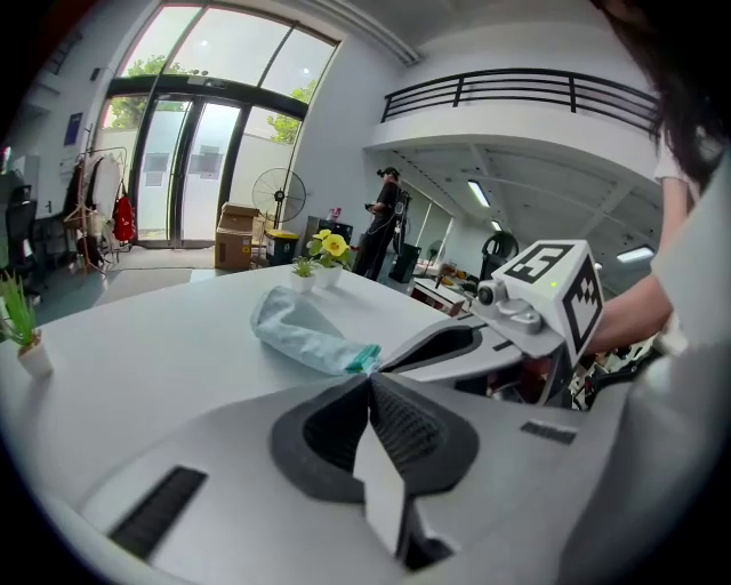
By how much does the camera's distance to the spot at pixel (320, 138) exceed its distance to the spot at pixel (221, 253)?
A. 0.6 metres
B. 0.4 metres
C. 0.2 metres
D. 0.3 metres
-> B
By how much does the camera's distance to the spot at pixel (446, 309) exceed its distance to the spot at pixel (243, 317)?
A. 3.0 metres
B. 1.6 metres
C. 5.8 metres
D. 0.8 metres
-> B
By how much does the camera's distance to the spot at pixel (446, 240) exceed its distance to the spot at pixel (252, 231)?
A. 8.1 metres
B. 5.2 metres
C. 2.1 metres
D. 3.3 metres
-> D
